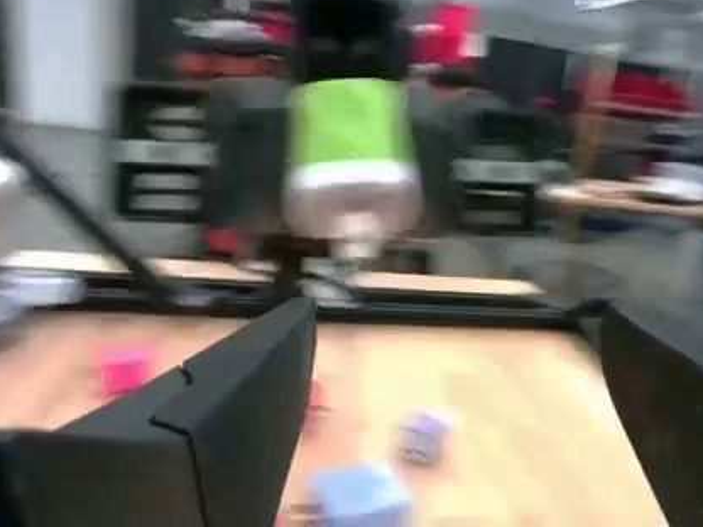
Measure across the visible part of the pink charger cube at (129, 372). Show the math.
Real size ≈ 3.7 cm
Edge pixels: (102, 372), (149, 372)
Size in pixels = 149 - 102 = 47 px
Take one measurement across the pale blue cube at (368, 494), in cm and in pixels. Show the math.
Real size ≈ 6.1 cm
Edge pixels: (313, 494), (408, 494)
Size in pixels = 408 - 313 = 95 px
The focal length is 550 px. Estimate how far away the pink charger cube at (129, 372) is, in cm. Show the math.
Depth = focal length * real size / size in pixels = 550 * 3.7 / 47 = 43.3 cm
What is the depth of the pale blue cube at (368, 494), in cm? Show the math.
Depth = focal length * real size / size in pixels = 550 * 6.1 / 95 = 35.3 cm
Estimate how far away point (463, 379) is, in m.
0.57
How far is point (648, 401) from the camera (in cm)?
8.7
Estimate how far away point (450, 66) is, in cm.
221.4
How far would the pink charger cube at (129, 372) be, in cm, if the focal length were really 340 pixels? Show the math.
Depth = focal length * real size / size in pixels = 340 * 3.7 / 47 = 26.8 cm
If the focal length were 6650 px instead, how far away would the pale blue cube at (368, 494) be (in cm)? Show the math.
Depth = focal length * real size / size in pixels = 6650 * 6.1 / 95 = 427.0 cm
